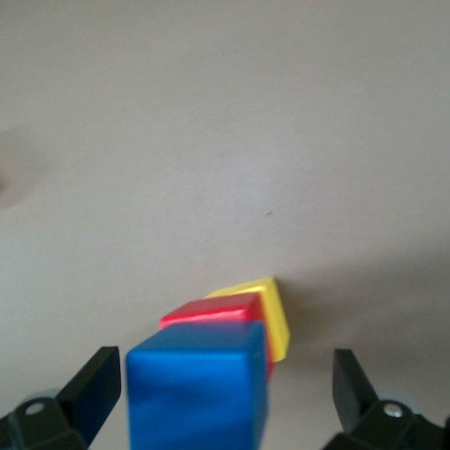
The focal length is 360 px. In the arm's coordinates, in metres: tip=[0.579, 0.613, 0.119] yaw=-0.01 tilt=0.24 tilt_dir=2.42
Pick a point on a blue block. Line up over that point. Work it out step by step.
Blue block: pixel (197, 375)
Spot straight below the gripper: (230, 358)
Offset right in the image ≈ -0.007 m
Offset up in the image ≈ 0.000 m
Image right, in the arm's axes = (cos(yaw), sin(yaw)) = (cos(-0.01), sin(-0.01)) = (1.000, -0.010)
Image up, in the arm's axes = (-sin(yaw), cos(yaw)) = (0.010, 1.000)
Move = offset right × image right + offset up × image up = -0.007 × (1.000, -0.010) + 0.000 × (0.010, 1.000) = (-0.007, 0.000) m
New position = tip + move = (0.579, 0.613) + (-0.007, 0.000) = (0.572, 0.613) m
Length of the move = √((-0.007)² + 0.000²) = 0.007 m
Lined up to begin with (within 0.02 m)? 0.007 < 0.02, so yes
